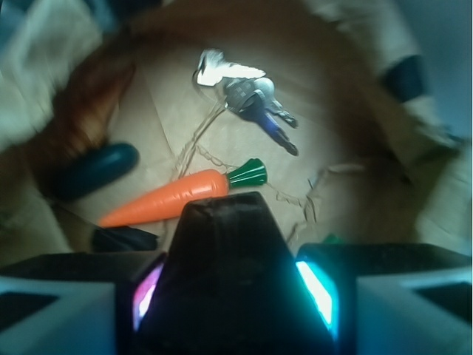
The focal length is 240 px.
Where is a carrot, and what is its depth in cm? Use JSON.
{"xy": [174, 198], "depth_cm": 17.7}
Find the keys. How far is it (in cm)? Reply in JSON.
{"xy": [244, 92], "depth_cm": 19.5}
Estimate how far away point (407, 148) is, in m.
0.13
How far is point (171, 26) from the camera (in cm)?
18.4
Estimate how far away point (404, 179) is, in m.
0.17
